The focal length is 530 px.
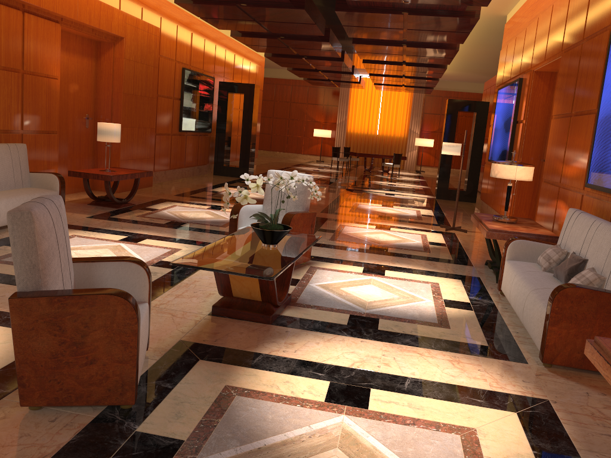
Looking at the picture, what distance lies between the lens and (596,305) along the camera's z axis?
341 centimetres

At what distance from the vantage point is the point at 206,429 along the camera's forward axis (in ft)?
8.19

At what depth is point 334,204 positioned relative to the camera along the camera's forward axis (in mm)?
10695

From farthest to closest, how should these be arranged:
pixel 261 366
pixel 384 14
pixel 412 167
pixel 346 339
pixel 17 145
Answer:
pixel 412 167 → pixel 384 14 → pixel 17 145 → pixel 346 339 → pixel 261 366

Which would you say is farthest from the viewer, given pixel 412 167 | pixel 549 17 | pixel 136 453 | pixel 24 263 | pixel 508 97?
pixel 412 167

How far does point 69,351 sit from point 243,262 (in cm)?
140

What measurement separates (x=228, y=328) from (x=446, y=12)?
620cm

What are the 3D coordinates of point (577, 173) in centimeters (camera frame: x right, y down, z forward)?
(283, -35, 549)

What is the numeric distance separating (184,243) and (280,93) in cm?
2009

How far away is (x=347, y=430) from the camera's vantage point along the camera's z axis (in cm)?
259

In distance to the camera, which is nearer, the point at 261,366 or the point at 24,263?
the point at 24,263

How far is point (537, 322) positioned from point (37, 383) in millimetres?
3146

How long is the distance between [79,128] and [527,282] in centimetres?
768

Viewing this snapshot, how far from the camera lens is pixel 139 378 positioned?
2921 millimetres

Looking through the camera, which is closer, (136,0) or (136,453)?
(136,453)

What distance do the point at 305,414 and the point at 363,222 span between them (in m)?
6.24

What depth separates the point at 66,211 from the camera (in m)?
7.47

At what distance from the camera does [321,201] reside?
10978mm

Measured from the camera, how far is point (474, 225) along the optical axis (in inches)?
374

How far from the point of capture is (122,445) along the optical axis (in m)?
2.32

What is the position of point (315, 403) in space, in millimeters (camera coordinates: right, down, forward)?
(53, 1045, 2822)

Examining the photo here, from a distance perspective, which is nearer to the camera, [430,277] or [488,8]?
[430,277]

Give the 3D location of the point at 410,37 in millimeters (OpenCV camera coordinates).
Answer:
(1935, -3136, 9715)
